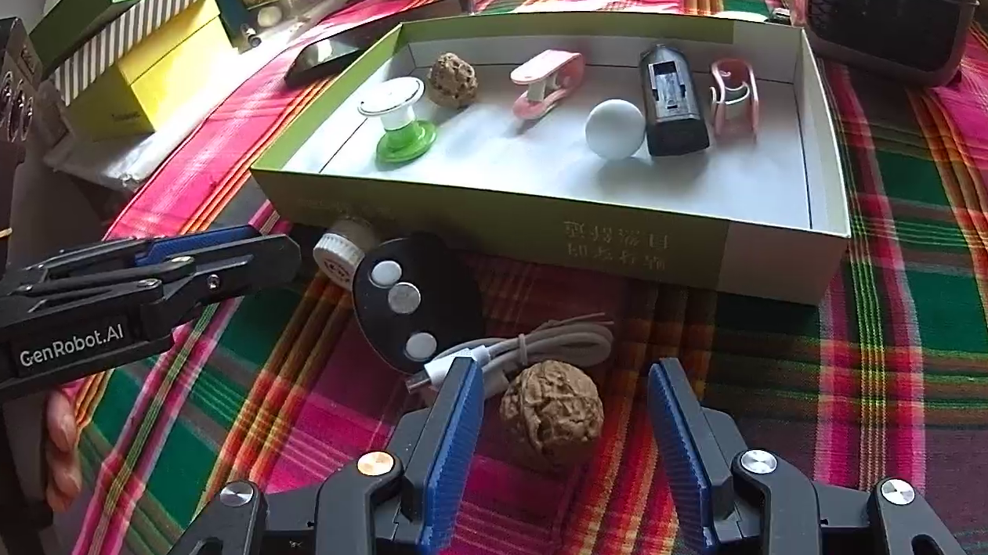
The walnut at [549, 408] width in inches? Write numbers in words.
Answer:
one inch
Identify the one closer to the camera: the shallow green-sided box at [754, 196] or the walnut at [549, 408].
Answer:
the walnut
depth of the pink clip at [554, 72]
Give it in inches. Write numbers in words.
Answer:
nine inches
